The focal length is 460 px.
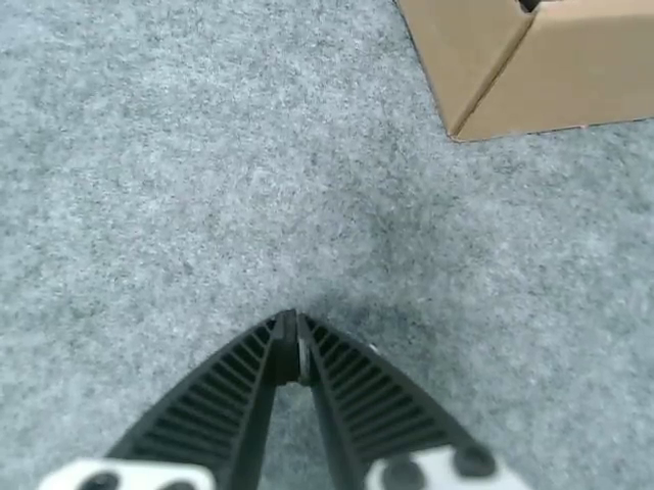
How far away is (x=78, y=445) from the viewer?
137 mm

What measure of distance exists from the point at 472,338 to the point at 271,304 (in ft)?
0.24

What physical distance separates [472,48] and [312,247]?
9.4 centimetres

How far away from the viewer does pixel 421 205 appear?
184 mm

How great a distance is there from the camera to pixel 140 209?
0.543 ft

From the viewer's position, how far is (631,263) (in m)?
0.19

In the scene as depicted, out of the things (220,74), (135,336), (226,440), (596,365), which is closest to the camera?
(226,440)

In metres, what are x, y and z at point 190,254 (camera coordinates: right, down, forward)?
(-0.048, 0.003, 0.163)

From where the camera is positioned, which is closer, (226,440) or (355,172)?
(226,440)

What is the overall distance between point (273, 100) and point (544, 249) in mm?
126

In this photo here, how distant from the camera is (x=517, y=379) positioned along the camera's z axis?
16.5 centimetres

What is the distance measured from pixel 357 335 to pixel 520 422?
64 mm

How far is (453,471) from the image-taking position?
2.87 inches

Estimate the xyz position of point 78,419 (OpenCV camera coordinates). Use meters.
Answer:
(-0.074, 0.052, 0.139)

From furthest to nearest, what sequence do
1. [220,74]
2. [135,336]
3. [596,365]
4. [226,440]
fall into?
[220,74]
[596,365]
[135,336]
[226,440]

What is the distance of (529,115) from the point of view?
0.19 m

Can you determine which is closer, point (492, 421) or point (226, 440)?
point (226, 440)

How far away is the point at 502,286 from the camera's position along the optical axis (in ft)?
0.58

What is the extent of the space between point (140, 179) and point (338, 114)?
8.3cm

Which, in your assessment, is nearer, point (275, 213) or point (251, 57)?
point (275, 213)

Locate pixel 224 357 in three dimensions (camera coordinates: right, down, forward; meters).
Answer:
(-0.024, 0.026, 0.108)

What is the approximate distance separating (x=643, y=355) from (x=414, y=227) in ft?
0.33

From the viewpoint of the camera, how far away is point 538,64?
161mm
